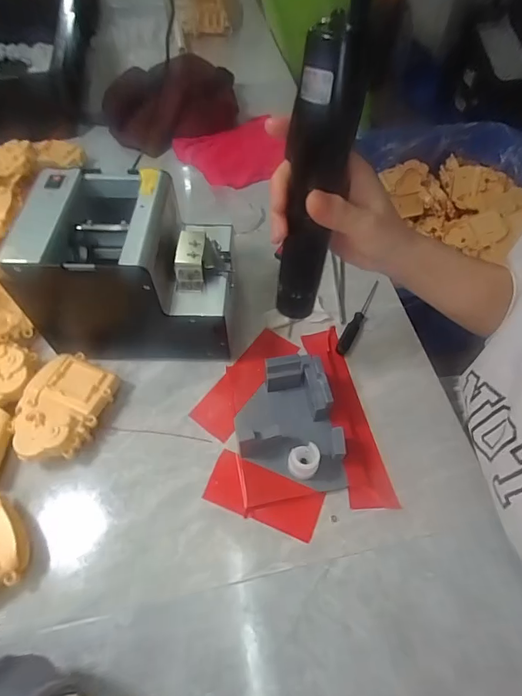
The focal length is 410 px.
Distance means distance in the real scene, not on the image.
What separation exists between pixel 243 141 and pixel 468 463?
55.4cm

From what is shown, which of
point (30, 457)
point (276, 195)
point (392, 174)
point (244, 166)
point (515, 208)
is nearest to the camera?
point (276, 195)

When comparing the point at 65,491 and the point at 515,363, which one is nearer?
the point at 515,363

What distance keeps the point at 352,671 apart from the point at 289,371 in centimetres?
23.1

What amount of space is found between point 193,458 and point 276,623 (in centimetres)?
14.7

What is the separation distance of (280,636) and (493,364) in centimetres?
27.0

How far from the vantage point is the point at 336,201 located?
256 mm

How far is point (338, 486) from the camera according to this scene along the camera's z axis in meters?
0.361

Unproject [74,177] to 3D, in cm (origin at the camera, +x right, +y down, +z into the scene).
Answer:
(-17.3, -15.9, 37.8)

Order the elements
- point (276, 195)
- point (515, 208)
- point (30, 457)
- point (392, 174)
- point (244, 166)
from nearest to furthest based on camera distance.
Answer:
point (276, 195) → point (30, 457) → point (244, 166) → point (515, 208) → point (392, 174)

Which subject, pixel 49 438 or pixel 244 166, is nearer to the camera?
pixel 49 438

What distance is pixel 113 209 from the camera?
0.408 metres

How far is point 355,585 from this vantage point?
1.088 ft

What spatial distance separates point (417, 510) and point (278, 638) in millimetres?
152

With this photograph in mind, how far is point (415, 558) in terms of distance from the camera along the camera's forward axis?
341 millimetres

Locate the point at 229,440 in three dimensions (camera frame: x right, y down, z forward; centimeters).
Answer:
(-2.9, 8.7, 39.4)

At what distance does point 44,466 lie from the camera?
0.383 meters

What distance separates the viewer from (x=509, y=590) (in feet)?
1.066

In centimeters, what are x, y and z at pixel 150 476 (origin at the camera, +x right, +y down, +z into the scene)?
(-10.0, 11.5, 37.8)

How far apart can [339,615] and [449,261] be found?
29.4 centimetres

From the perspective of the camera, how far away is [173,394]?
1.386 ft

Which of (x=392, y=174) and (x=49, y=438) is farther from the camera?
(x=392, y=174)

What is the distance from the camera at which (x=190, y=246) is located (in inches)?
15.27
